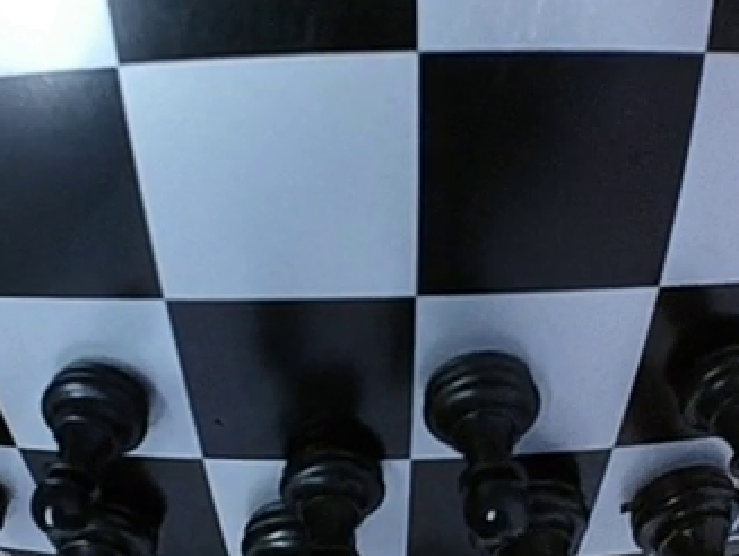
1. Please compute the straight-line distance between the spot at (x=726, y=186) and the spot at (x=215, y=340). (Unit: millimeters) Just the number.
67
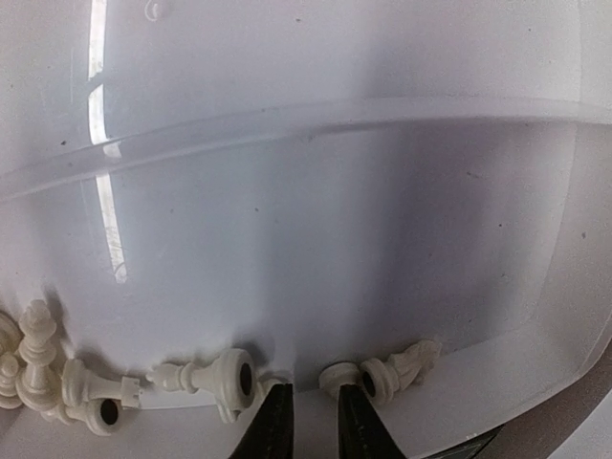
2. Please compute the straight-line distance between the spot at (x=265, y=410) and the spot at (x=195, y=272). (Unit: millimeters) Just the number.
42
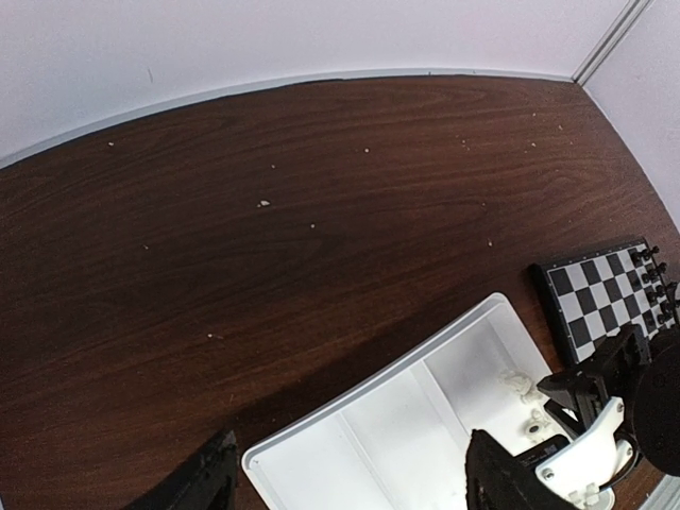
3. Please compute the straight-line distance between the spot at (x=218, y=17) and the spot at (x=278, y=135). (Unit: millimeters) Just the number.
163
